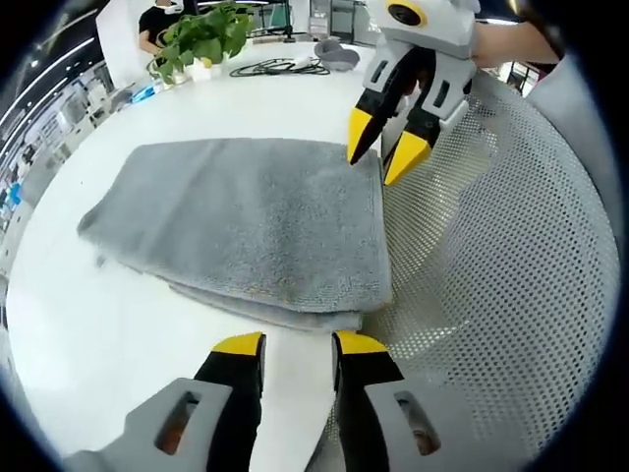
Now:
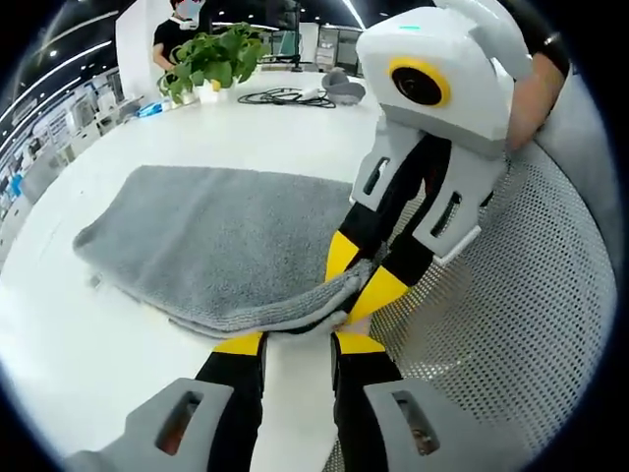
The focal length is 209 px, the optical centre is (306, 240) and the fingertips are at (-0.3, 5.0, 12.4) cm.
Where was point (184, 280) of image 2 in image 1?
[182, 248]
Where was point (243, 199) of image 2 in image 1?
[238, 166]
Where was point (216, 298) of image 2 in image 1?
[213, 261]
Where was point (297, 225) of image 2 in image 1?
[289, 186]
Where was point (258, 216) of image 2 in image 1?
[253, 181]
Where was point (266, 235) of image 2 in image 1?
[260, 197]
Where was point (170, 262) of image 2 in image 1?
[170, 232]
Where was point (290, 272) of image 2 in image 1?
[282, 230]
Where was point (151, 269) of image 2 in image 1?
[152, 241]
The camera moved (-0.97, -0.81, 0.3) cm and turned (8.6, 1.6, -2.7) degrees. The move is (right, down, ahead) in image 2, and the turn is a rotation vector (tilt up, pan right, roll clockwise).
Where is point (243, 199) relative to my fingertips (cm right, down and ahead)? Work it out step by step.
In image 1: (238, 166)
Lens distortion: small
Without the rotation = (238, 166) rotated by (-8.6, -1.6, 2.7) degrees = (237, 196)
Parallax in x = 237 - 243 = -6 px, too small to triangulate
Depth by eye ≈ 20.5 cm
Right of the camera ≈ -6.5 cm
Down from the camera ≈ -4.2 cm
From the fingertips = (right, down, depth) - fingertips = (-6.5, -4.2, 20.5) - (-0.3, 5.0, 12.4) = (-6.2, -9.2, 8.1) cm
Would closing now pinch that exact spot? no
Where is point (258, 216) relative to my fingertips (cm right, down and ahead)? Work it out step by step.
In image 1: (253, 181)
Lens distortion: small
Without the rotation = (253, 181) rotated by (-8.6, -1.6, 2.7) degrees = (251, 211)
Parallax in x = 251 - 258 = -7 px, too small to triangulate
Depth by eye ≈ 18.9 cm
Right of the camera = (x - centre x) · depth / focal length = (258 - 306) · 18.9 / 209 = -4.3 cm
Down from the camera = (y - centre y) · depth / focal length = (216 - 240) · 18.9 / 209 = -2.2 cm
From the fingertips = (right, down, depth) - fingertips = (-4.3, -2.2, 18.9) - (-0.3, 5.0, 12.4) = (-4.0, -7.2, 6.5) cm
Would closing now pinch that exact spot? no
